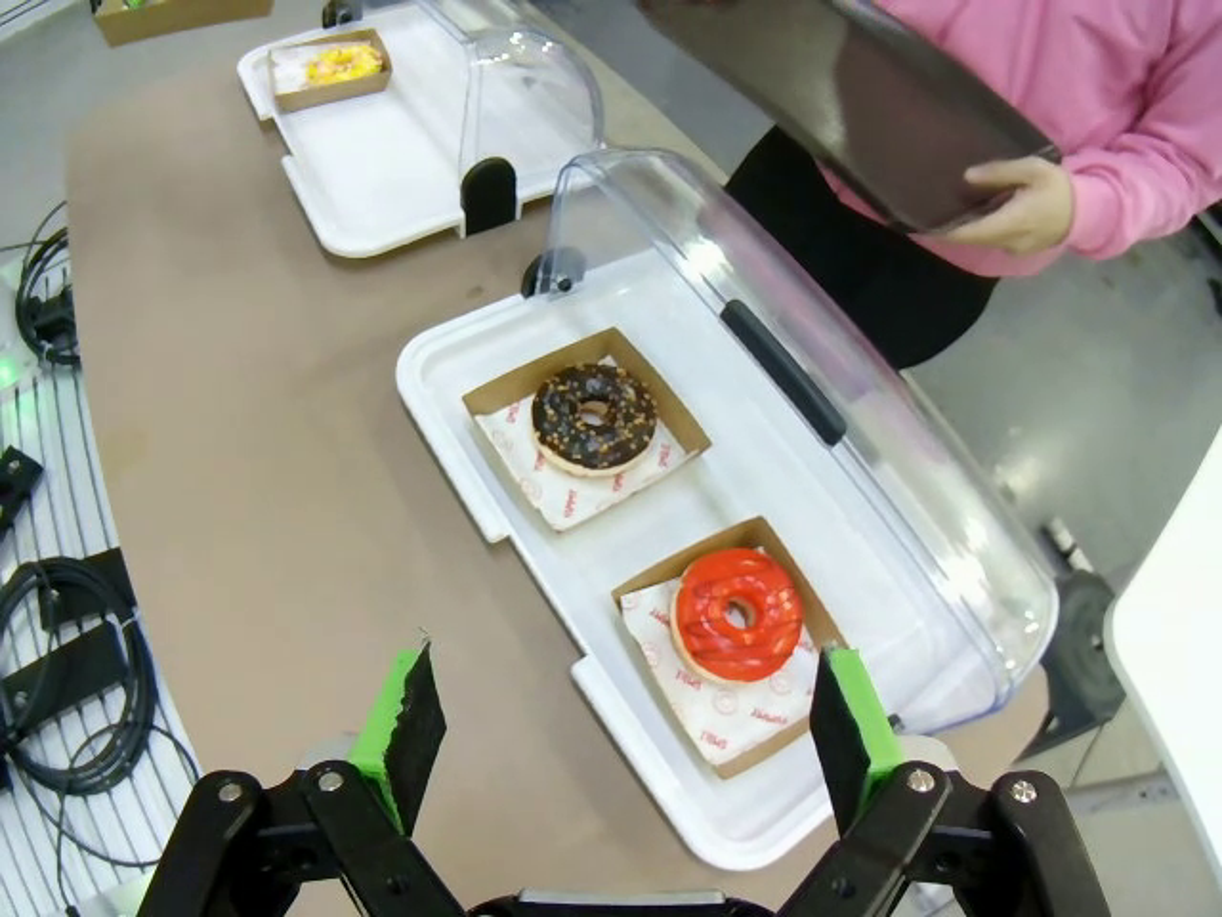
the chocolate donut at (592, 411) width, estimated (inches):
3.5
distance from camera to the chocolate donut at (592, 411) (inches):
20.1
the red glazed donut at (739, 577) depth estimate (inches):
18.0
